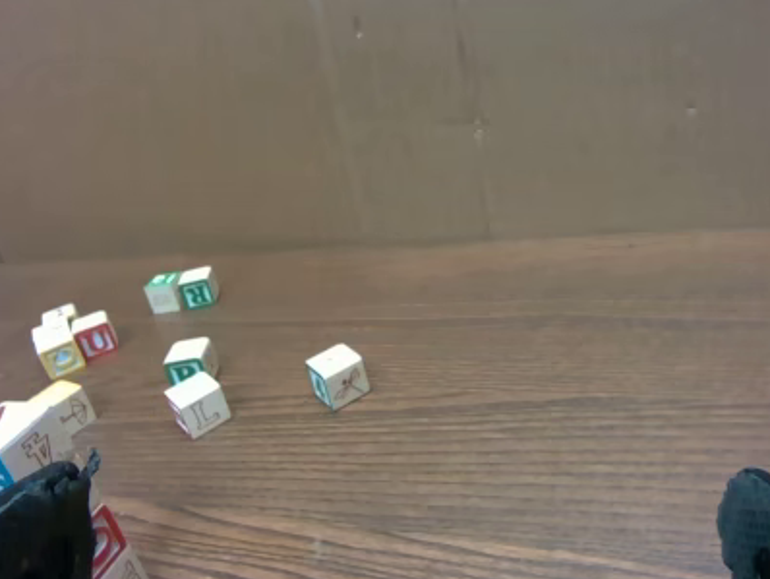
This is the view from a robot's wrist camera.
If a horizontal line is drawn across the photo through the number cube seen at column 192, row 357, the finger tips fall below it.
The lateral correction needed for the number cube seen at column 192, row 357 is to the left.
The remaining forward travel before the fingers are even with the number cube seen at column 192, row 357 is 33.2 centimetres.
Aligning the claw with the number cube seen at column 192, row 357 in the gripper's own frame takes 17.7 centimetres to the left and 18.8 centimetres down.
